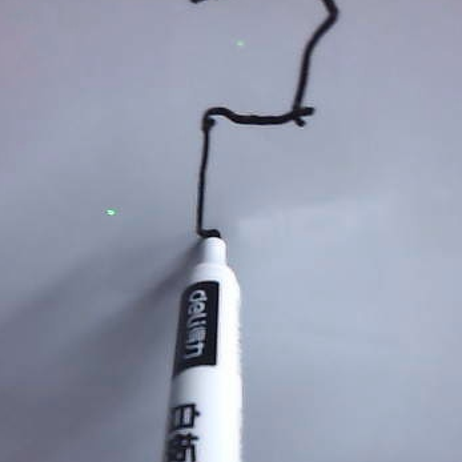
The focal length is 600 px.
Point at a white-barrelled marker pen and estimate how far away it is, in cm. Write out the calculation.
Position in the image: (197, 432)
Edges: (168, 432), (241, 441)
Size in the image = √((241 - 168)² + (441 - 432)²) = 74 px
True size ≈ 1.3 cm
Distance = focal length × true size / size in the image = 600 × 1.3 / 74 = 10.5 cm
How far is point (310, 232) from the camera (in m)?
0.152
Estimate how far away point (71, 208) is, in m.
0.166
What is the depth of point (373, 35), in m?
0.129
